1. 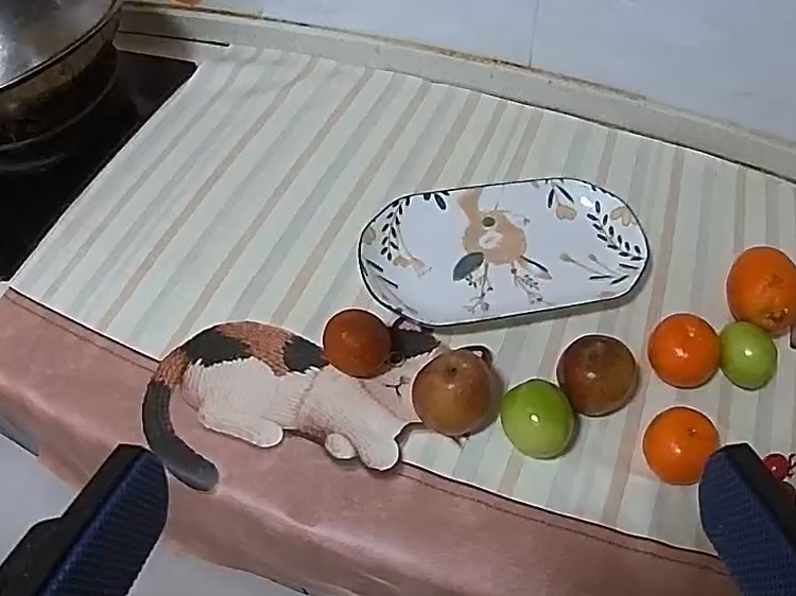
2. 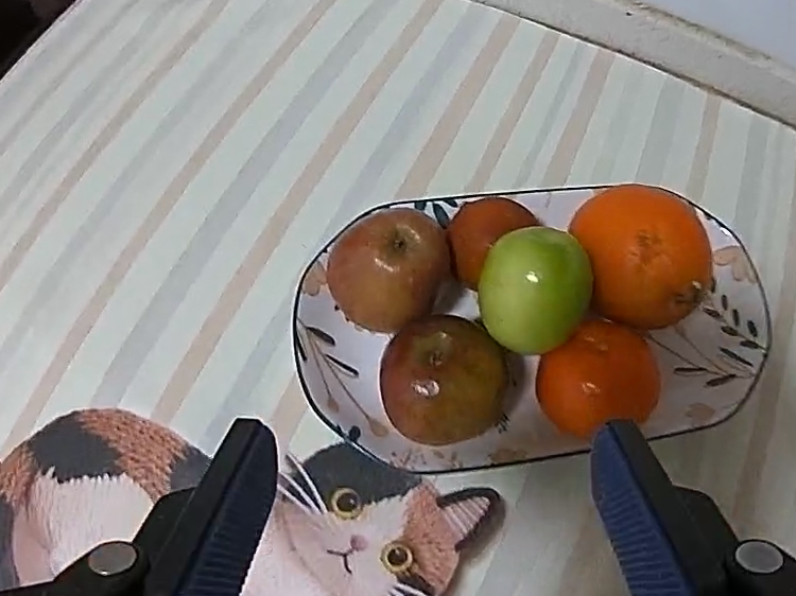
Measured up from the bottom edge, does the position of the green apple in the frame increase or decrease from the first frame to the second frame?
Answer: Increase
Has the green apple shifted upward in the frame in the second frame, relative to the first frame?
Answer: Yes
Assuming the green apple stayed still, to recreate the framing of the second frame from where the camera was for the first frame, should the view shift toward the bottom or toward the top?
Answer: Toward the bottom
